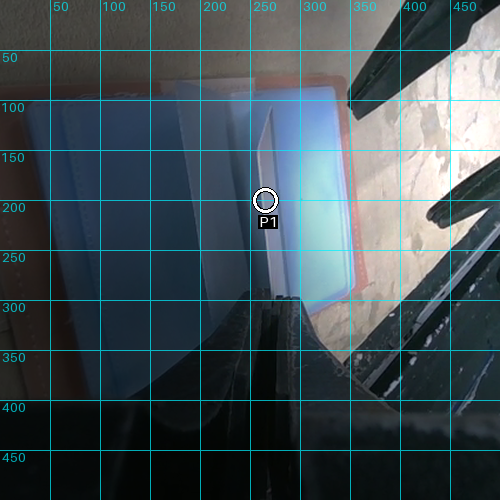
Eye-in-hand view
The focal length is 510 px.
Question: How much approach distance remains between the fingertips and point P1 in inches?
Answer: Around 1.4 inches

